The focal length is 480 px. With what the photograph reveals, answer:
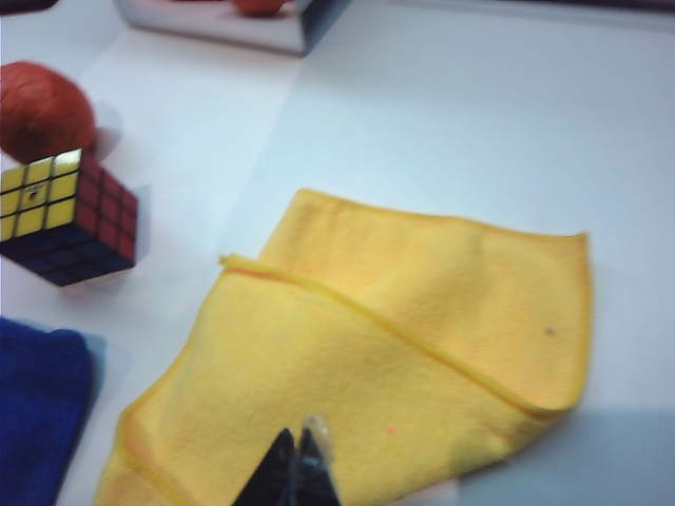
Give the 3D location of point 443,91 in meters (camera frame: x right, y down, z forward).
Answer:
(0.067, -0.108, 0.325)

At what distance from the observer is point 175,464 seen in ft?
0.744

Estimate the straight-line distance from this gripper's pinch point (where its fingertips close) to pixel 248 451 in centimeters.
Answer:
14.1

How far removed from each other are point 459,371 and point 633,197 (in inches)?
5.43

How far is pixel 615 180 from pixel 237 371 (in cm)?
22.7

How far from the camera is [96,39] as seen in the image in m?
0.445

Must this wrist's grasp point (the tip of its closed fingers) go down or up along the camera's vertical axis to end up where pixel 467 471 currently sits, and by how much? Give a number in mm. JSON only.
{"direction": "down", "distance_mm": 61}

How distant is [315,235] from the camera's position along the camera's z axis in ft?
0.909

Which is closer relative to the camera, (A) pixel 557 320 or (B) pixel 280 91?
(A) pixel 557 320

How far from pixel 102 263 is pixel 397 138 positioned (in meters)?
0.204

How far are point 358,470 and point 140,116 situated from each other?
31.3 cm

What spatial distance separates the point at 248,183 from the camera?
1.065ft

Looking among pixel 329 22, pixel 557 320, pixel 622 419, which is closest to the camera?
pixel 622 419

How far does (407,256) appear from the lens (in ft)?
0.858

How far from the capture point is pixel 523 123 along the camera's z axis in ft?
0.979

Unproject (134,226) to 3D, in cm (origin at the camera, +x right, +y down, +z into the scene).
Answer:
(-14.1, -1.7, 32.4)

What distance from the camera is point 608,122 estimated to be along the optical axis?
11.23 inches

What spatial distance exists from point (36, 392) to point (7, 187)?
0.124 meters

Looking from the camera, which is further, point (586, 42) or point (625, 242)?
point (586, 42)

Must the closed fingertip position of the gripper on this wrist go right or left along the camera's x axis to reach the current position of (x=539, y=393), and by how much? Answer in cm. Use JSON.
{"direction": "right", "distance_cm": 9.7}

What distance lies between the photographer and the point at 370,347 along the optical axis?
0.226 meters

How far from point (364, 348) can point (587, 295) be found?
0.113 m

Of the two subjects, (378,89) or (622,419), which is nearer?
(622,419)

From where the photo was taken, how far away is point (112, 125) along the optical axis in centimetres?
38.4

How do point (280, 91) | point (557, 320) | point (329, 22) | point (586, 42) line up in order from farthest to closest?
point (329, 22) → point (280, 91) → point (586, 42) → point (557, 320)

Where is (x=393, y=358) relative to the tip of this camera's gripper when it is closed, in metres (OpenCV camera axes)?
(0.033, 0.014, 0.131)

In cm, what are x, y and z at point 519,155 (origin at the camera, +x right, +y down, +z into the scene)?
(10.5, -5.8, 28.8)
